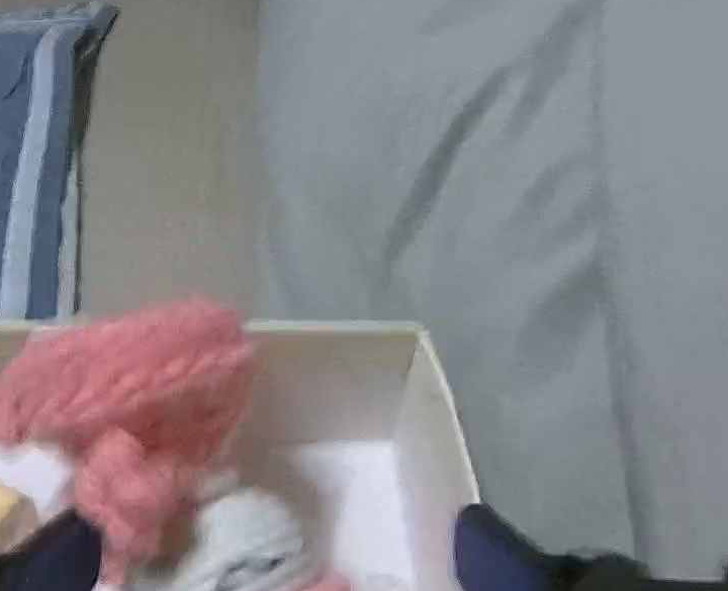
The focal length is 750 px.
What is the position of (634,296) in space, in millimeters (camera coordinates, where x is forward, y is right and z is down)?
(170, 64, 0)

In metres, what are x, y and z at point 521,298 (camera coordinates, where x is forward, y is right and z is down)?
(0.193, 0.041, 0.001)

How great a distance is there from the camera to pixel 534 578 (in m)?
0.10

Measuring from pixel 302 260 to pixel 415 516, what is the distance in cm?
10.7

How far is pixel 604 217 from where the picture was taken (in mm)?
188

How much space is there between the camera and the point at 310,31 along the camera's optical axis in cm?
31.2

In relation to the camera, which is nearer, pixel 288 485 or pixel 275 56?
pixel 288 485

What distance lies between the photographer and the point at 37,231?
0.29 metres

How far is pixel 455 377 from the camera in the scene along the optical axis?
0.651 feet

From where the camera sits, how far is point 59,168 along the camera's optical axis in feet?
1.05

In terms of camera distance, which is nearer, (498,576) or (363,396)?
(498,576)

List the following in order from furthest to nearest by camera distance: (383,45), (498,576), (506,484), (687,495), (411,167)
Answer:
(383,45), (411,167), (506,484), (687,495), (498,576)

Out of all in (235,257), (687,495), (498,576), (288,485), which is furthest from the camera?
(235,257)

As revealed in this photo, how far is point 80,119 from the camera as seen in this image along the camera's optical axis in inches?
14.55

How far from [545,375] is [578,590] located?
0.323ft

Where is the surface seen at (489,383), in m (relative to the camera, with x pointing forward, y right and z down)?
(0.190, 0.032, 0.022)

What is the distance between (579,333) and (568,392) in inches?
0.59

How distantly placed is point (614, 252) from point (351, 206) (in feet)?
0.34

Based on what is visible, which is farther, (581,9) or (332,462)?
(581,9)

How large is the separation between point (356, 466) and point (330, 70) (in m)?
0.16

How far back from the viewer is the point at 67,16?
43.3 cm

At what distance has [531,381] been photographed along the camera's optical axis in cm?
18.2

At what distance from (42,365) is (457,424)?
3.91 inches
